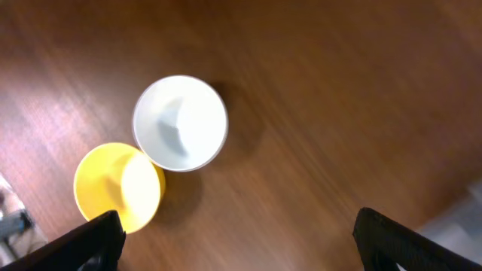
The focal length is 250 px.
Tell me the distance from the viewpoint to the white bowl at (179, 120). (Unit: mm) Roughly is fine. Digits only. 351
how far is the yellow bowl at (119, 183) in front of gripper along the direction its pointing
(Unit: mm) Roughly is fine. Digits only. 224
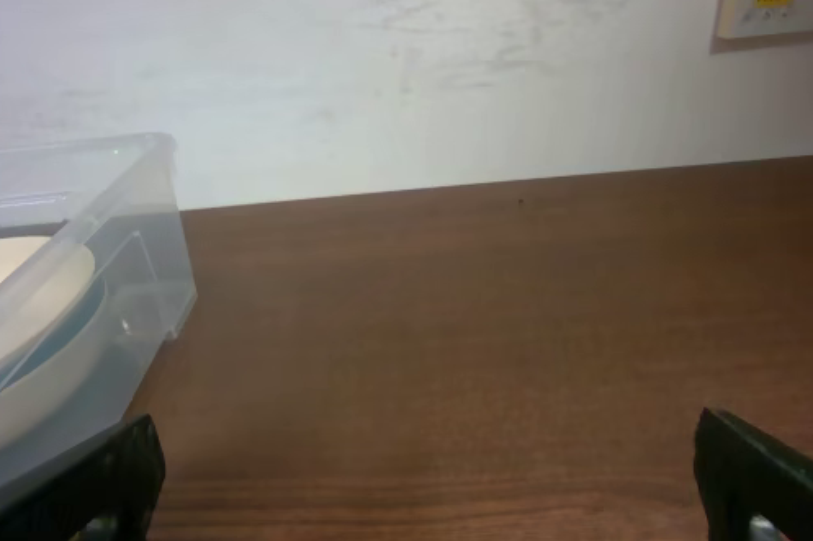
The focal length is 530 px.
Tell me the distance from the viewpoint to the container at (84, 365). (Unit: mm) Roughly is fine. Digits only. 297
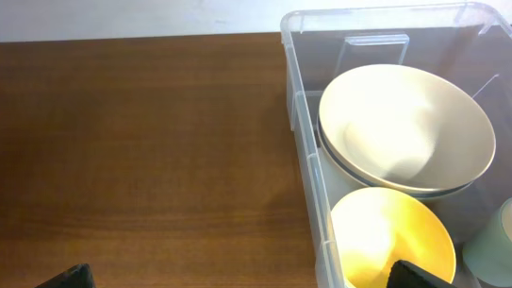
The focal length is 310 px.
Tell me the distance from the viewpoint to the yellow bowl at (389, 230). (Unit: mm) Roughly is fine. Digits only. 344
